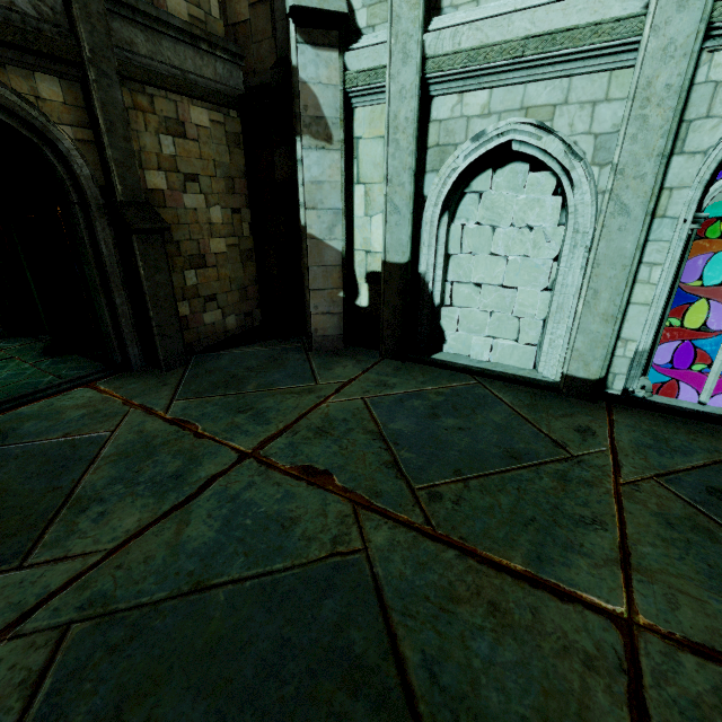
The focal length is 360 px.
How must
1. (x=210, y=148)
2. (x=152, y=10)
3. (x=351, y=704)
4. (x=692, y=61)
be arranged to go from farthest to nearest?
(x=210, y=148) > (x=152, y=10) > (x=692, y=61) > (x=351, y=704)

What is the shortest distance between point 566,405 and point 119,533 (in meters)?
6.19

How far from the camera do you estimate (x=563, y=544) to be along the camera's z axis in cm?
339

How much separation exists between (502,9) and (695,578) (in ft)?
23.1

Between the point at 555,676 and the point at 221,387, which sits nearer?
the point at 555,676

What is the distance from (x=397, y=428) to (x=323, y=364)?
264 cm

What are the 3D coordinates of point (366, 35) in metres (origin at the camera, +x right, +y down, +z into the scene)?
(0.09, -5.49, 6.09)

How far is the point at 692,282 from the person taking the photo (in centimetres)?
531

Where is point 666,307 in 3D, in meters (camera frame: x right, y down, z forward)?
(4.55, -0.80, 5.38)

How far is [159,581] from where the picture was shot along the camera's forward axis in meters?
3.04

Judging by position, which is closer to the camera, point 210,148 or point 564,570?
point 564,570

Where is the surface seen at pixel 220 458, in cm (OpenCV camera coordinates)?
(-177, 123, 455)

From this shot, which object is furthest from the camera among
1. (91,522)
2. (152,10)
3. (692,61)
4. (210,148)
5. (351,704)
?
(210,148)

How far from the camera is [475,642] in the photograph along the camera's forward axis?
2.62 meters

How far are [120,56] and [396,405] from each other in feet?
22.8

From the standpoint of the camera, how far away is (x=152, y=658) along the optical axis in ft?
8.27

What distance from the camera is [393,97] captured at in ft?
19.4

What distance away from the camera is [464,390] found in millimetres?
6285

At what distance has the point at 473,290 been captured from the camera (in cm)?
709

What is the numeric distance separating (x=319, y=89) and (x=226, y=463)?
20.7ft

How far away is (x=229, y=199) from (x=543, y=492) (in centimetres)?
798

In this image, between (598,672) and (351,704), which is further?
(598,672)

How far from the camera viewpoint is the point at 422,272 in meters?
6.96
